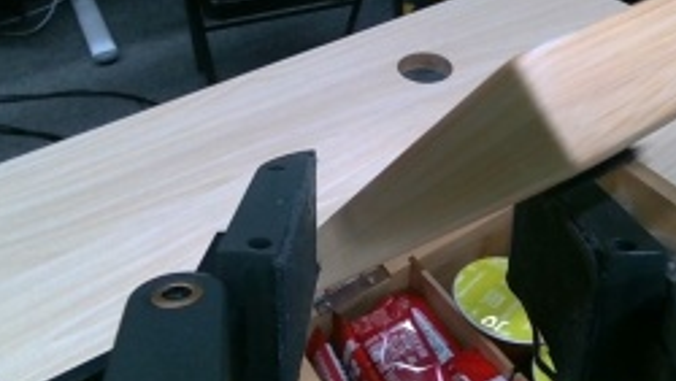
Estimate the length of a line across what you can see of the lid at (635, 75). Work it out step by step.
Real span ≈ 1.8 cm
Endpoints: (608, 20), (661, 126)
Span in the image = sqrt((661 - 608)^2 + (126 - 20)^2) = 119 px
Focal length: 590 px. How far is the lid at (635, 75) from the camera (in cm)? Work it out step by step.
Depth = focal length * real span / span in the image = 590 * 1.8 / 119 = 8.9 cm
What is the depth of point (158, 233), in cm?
39.2
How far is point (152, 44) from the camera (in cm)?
174.3
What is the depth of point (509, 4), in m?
0.62
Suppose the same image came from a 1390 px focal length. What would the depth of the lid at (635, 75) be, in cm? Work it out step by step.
Depth = focal length * real span / span in the image = 1390 * 1.8 / 119 = 21.0 cm
